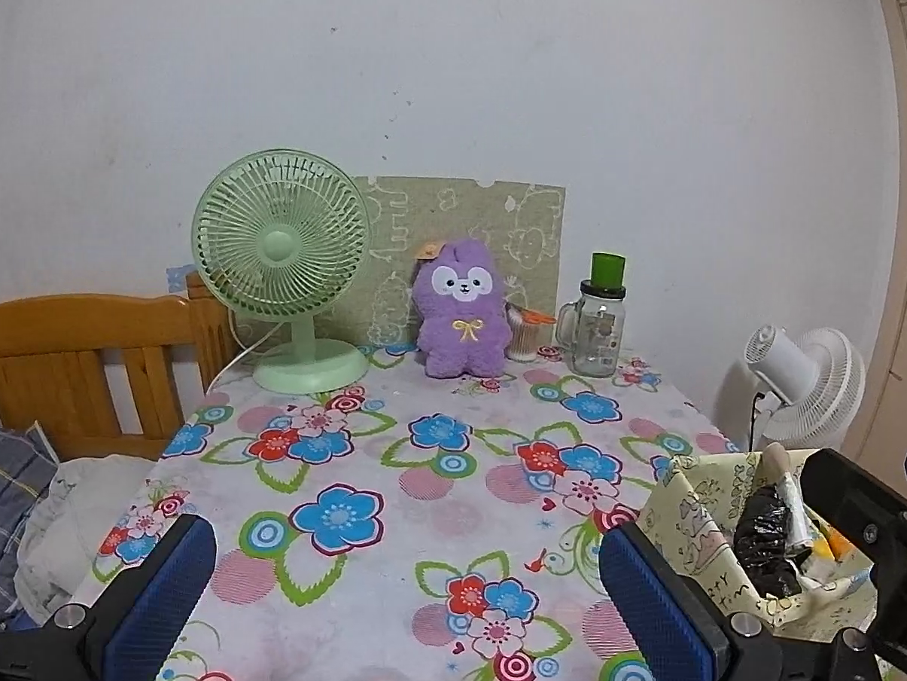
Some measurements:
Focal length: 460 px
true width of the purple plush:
12.5 cm
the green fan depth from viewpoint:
48.7 cm
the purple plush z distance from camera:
66.2 cm
